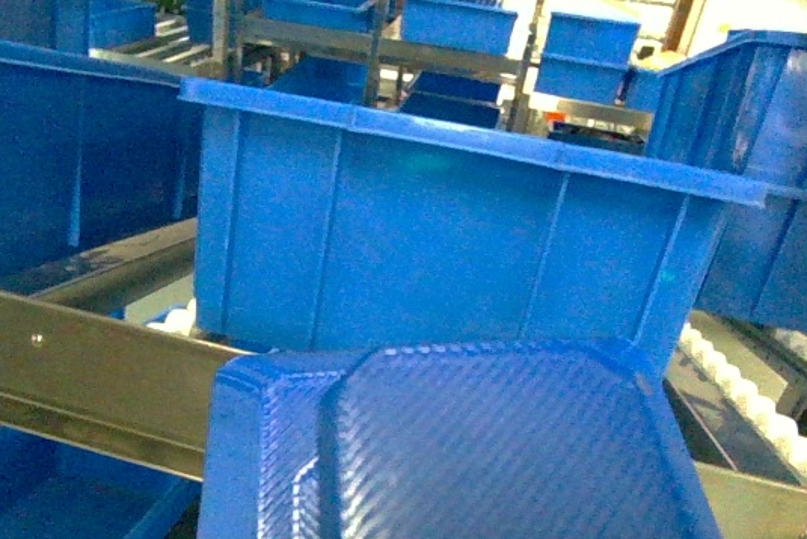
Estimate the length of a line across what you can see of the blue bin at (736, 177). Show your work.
True size ≈ 32.4 cm
Opposite edges: (736, 36), (736, 316)
Size in pixels = 316 - 36 = 280 px
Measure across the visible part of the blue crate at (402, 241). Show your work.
True size ≈ 31.6 cm
Opposite edges: (201, 206), (696, 293)
Size in pixels = √((696 - 201)² + (293 - 206)²) = 503 px
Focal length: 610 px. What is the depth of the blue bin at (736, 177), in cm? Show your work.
Depth = focal length × true size / size in pixels = 610 × 32.4 / 280 = 70.6 cm
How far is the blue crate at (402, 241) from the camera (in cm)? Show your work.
Depth = focal length × true size / size in pixels = 610 × 31.6 / 503 = 38.3 cm
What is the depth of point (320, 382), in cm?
8.2
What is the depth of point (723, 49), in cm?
71.7
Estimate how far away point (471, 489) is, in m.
0.072
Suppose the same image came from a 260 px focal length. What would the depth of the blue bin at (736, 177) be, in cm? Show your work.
Depth = focal length × true size / size in pixels = 260 × 32.4 / 280 = 30.1 cm
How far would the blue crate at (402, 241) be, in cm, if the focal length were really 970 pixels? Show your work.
Depth = focal length × true size / size in pixels = 970 × 31.6 / 503 = 60.9 cm
